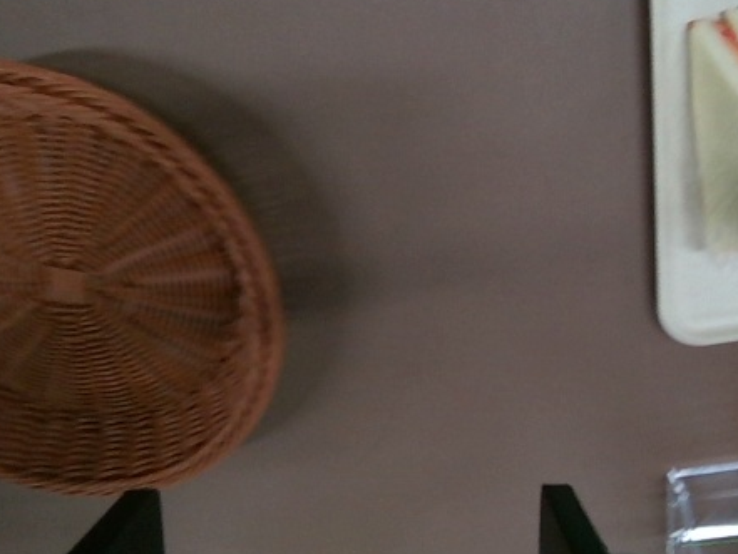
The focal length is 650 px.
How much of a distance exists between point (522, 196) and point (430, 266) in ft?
0.25

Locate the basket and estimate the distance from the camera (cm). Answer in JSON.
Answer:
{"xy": [67, 278], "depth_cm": 44.8}

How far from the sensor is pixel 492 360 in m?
0.46

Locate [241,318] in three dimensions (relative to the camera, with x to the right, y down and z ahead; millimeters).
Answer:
(-83, 28, 443)

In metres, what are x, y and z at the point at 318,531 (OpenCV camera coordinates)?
(-0.041, 0.212, 0.548)

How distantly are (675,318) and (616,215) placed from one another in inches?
3.45

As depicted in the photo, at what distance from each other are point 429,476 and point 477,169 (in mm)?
251

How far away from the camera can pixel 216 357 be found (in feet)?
1.52

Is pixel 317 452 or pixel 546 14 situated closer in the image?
pixel 546 14

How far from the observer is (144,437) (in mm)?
483

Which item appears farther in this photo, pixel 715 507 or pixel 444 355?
pixel 715 507

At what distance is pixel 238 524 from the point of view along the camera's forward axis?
55.1cm

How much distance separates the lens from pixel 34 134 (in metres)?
0.41

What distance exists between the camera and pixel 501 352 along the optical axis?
461 mm

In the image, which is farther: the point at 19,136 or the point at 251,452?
the point at 251,452

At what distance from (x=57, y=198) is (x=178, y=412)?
0.17 metres

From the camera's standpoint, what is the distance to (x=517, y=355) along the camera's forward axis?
0.46m

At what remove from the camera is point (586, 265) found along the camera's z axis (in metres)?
0.43
